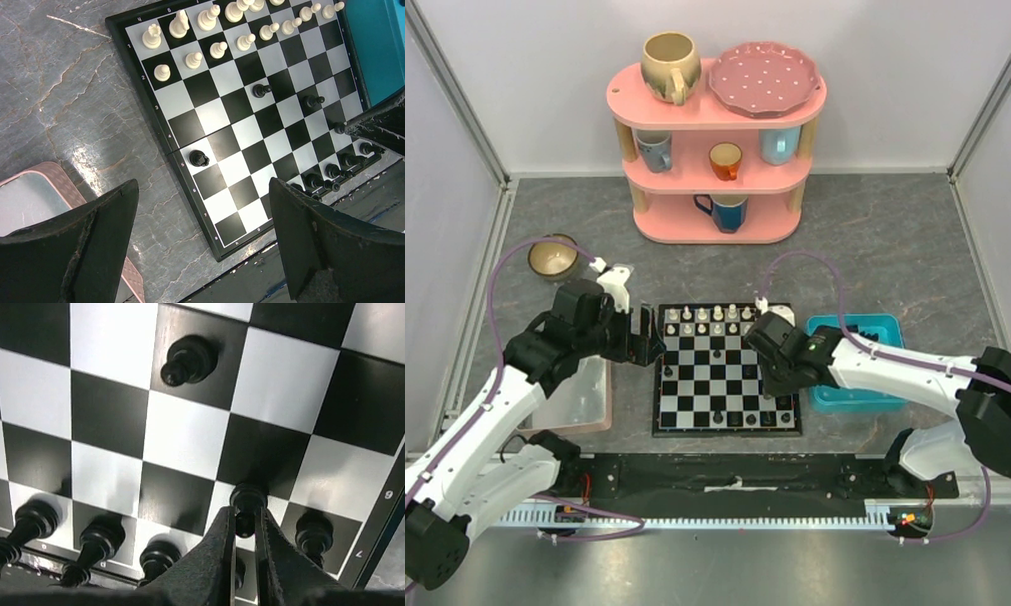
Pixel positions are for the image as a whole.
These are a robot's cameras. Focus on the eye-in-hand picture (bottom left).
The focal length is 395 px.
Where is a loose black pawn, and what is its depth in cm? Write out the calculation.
Location: (186, 361)
Edges: (166, 356), (215, 369)
Apparent span = sqrt((215 - 166)^2 + (369 - 356)^2) = 51 px
Actual span: about 1.7 cm
Distance = focal length * actual span / apparent span = 395 * 1.7 / 51 = 13.2 cm
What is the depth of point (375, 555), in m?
0.169
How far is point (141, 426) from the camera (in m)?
0.156
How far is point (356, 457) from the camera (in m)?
0.148
